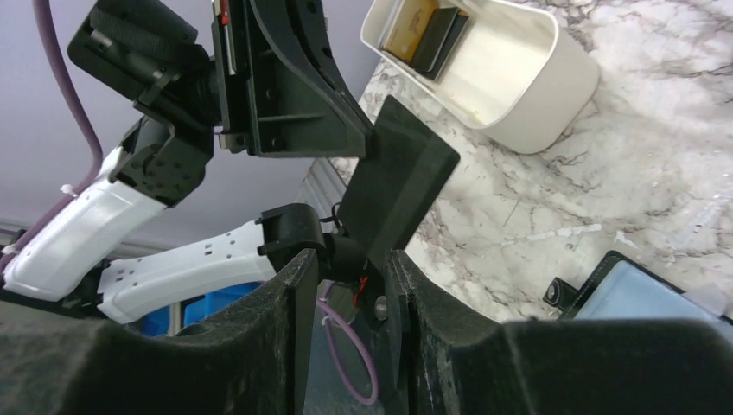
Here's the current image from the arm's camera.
The range from the camera to the gold card at x=410, y=28 is 0.518m.
From the camera, the white tray at x=536, y=113 is more distant than the spot at x=412, y=313 by 0.214m.
Looking through the camera, the black card at x=442, y=39 is about 0.481m away.
distance from the gold card at x=410, y=28 to the black card at x=442, y=39 is roughly 0.062m
The spot at x=449, y=156 is at a depth of 0.164m.
